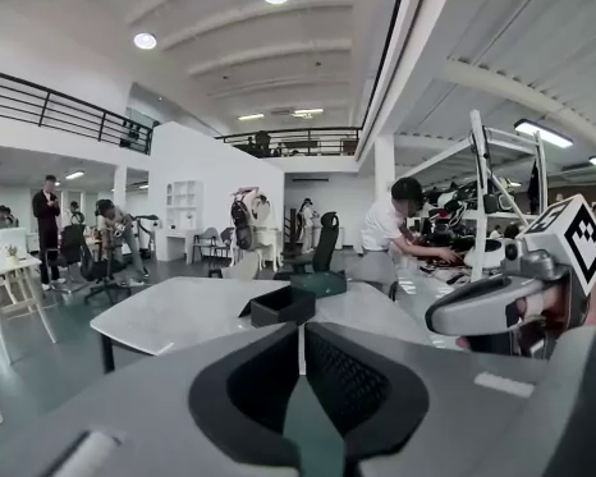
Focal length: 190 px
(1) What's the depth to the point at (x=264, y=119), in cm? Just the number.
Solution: 720.0
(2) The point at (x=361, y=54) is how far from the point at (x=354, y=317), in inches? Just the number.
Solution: 224.9
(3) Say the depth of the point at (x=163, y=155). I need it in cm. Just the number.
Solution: 423.6
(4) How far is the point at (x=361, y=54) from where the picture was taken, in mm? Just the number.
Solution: 3452
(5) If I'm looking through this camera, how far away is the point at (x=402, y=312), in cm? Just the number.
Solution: 71.5
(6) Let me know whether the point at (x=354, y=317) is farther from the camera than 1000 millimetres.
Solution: no
